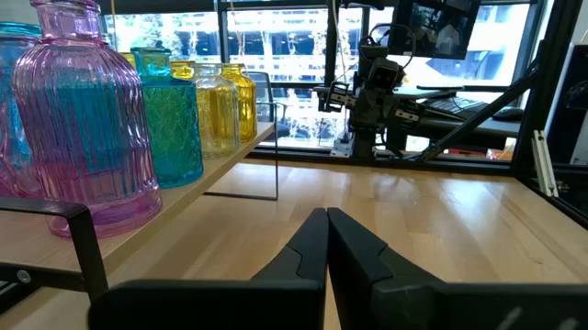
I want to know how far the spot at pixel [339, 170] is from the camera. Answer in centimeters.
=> 71.5 centimeters
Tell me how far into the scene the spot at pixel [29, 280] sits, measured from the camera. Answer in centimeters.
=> 16.4 centimeters
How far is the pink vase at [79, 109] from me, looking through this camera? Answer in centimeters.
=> 18.7 centimeters
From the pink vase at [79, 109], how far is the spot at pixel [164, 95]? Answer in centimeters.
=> 7.1 centimeters
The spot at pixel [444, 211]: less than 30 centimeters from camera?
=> no
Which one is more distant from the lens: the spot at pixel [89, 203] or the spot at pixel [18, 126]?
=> the spot at pixel [18, 126]
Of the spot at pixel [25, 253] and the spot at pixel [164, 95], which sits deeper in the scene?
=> the spot at pixel [164, 95]
